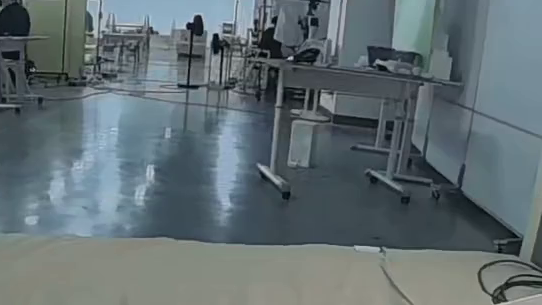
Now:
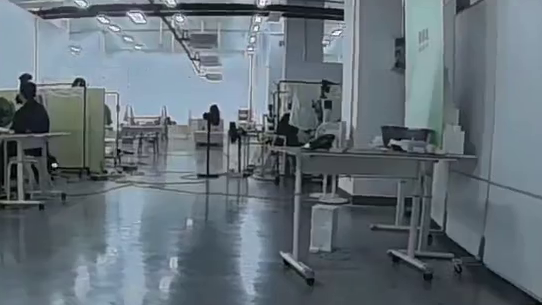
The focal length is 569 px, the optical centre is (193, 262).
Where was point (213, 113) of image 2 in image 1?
[197, 24]
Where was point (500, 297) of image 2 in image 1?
[476, 227]
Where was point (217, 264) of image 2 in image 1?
[193, 174]
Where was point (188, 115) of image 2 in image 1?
[171, 25]
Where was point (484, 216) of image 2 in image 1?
[466, 145]
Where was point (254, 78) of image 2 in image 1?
out of view
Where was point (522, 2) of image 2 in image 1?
out of view
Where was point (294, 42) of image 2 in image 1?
out of view
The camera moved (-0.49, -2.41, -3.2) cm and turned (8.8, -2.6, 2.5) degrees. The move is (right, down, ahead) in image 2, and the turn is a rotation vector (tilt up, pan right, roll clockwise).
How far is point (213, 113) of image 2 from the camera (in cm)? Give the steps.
Same point in image 1: (197, 24)
Lens distortion: too large to triangulate
Estimated depth ≈ 672.5 cm
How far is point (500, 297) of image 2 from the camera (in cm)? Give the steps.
Same point in image 1: (476, 227)
Lens distortion: too large to triangulate
Estimated depth ≈ 290.9 cm
